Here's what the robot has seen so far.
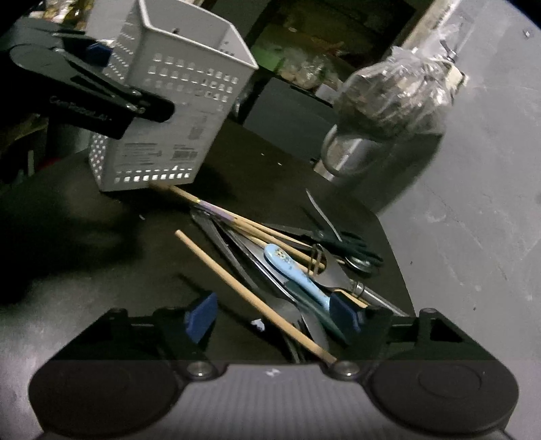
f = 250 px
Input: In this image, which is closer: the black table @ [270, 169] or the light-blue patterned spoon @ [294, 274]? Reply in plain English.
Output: The light-blue patterned spoon, it seems.
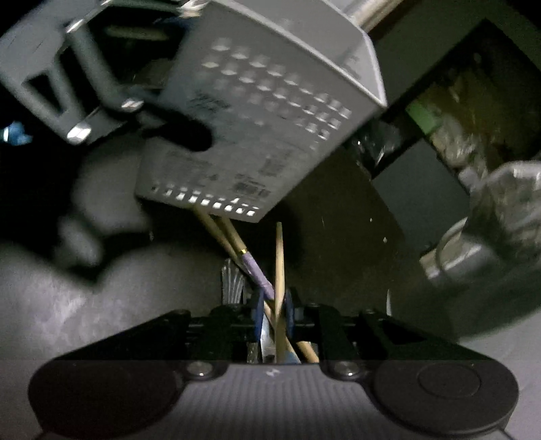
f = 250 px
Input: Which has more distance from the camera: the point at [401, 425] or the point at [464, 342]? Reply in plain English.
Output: The farther one is the point at [464, 342].
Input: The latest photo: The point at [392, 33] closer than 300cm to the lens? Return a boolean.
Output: true
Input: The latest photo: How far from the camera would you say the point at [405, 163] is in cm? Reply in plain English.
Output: That's 88.5cm.
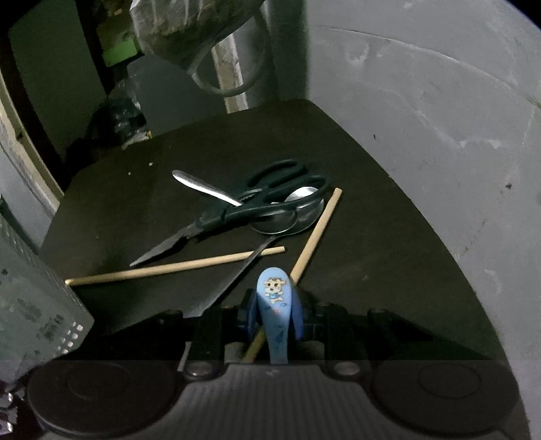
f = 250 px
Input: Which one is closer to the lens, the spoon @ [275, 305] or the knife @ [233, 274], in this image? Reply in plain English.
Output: Pretty sure it's the spoon.
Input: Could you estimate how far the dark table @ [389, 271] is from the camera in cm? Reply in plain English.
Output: Close to 17.2cm.
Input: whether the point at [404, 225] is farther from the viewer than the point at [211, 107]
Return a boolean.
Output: false
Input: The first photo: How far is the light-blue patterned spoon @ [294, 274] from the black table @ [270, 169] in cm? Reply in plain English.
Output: That's roughly 24.7cm.
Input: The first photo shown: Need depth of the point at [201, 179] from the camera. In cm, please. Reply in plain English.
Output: It's 27.3cm away.
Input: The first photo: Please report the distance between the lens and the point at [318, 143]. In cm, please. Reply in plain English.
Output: Its depth is about 107.8cm.
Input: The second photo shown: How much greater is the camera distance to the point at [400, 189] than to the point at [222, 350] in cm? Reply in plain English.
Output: Something like 85.9cm.
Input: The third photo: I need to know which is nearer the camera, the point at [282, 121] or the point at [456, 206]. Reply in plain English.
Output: The point at [456, 206] is closer.
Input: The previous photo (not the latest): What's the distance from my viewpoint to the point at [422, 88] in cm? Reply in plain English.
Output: Somewhere near 134.6cm.
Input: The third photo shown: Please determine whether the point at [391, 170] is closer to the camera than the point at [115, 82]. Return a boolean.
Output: true
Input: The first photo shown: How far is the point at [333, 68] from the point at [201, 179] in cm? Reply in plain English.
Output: Best guess: 183.8cm.
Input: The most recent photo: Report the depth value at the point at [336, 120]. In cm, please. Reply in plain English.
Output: It's about 32.2cm away.
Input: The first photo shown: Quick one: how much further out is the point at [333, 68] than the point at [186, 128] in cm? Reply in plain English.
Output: by 138.0cm
